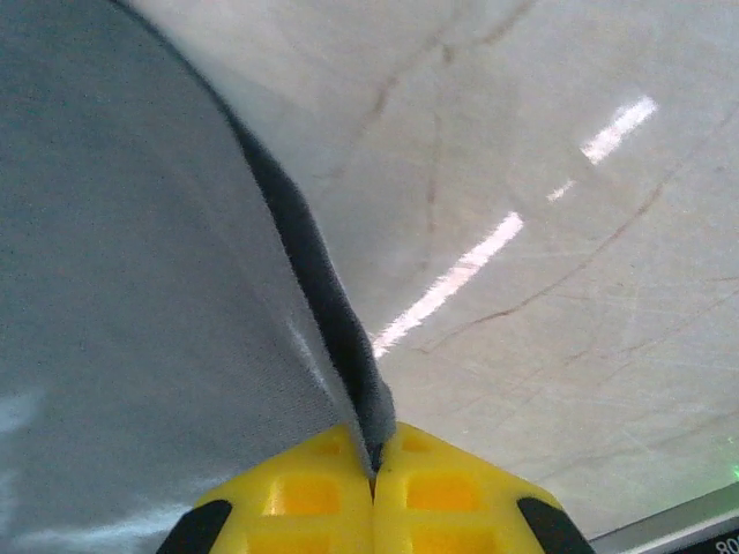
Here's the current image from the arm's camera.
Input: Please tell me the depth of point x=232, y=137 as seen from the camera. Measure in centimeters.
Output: Roughly 10.7 centimeters from the viewpoint.
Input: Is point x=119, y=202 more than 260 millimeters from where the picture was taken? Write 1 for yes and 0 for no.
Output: 0
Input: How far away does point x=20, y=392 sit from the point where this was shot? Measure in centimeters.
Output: Its depth is about 16.3 centimeters.
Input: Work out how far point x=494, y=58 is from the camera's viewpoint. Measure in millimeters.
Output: About 96 millimeters.
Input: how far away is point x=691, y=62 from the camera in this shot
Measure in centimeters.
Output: That's 9.3 centimeters.
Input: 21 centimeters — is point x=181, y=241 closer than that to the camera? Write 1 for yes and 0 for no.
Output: 1
